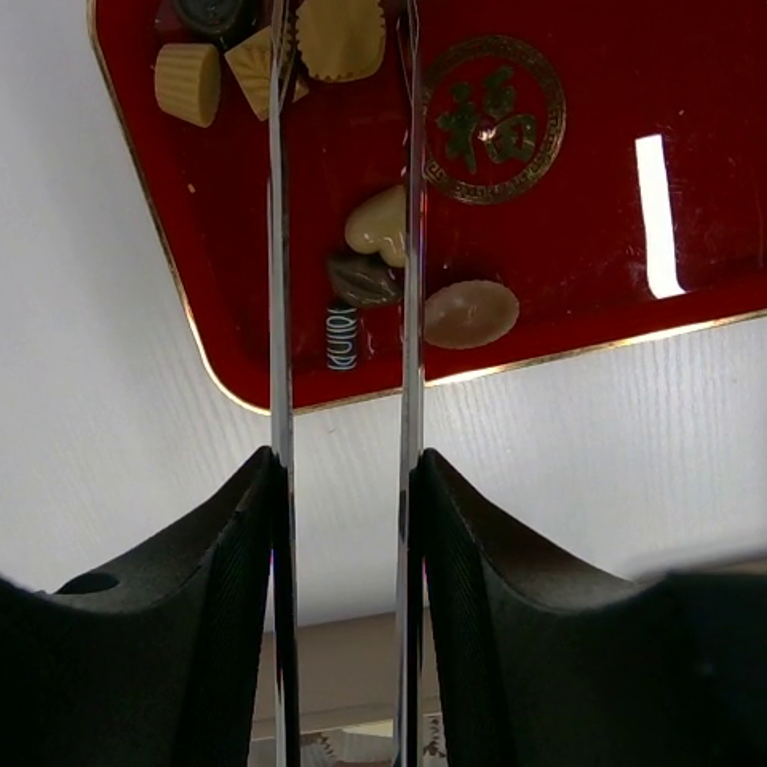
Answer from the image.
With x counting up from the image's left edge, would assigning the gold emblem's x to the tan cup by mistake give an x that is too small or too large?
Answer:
too large
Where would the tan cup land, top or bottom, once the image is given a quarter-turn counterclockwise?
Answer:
bottom
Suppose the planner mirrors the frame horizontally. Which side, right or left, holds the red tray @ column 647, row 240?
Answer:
left
